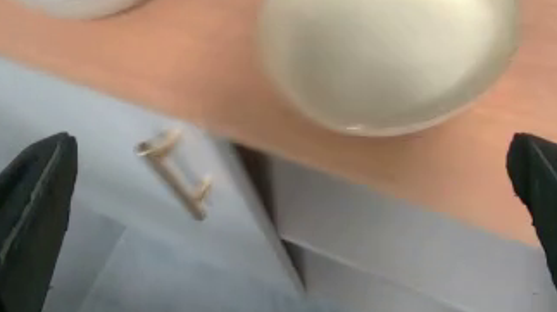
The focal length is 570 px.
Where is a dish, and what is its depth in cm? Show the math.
Position in the image: (392, 28)
Edge pixels: (259, 30), (518, 30)
Apparent size = 518 - 259 = 259 px
True size ≈ 13.4 cm
Distance = focal length * true size / apparent size = 570 * 13.4 / 259 = 29.5 cm
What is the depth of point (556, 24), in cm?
28.4
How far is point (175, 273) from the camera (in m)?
1.088
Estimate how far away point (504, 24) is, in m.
0.289
